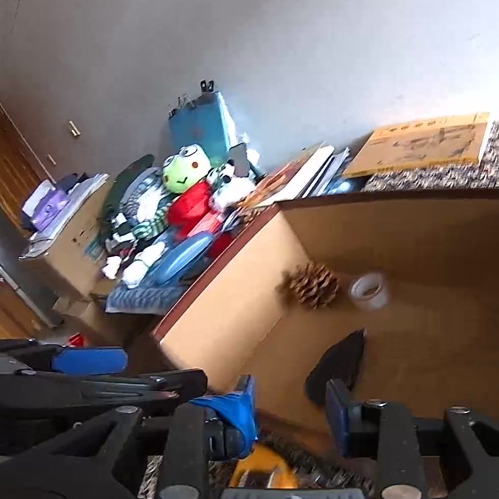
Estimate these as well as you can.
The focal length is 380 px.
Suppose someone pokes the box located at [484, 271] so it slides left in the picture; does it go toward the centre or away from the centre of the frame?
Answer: Toward the centre
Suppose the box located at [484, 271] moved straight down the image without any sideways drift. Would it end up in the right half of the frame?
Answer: Yes
